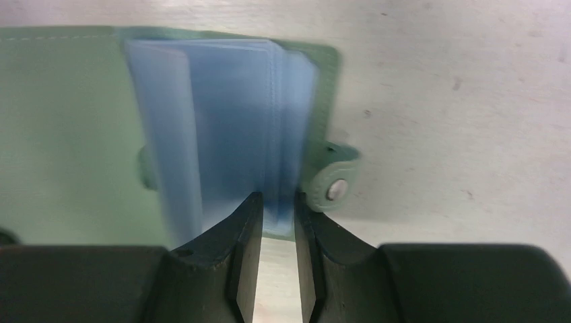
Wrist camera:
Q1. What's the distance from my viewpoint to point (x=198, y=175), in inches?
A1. 5.9 in

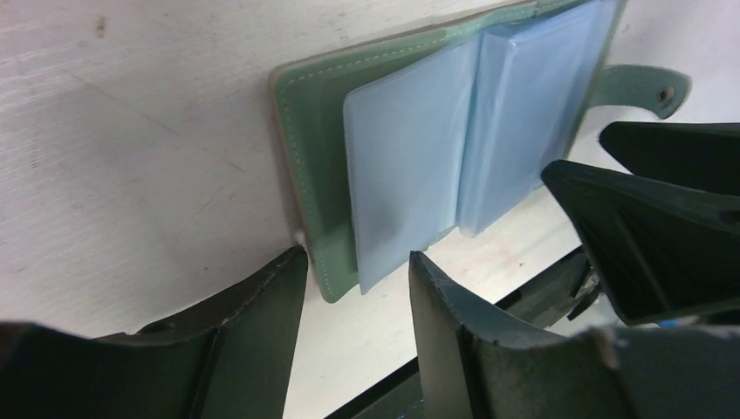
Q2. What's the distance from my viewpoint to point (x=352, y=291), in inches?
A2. 7.4 in

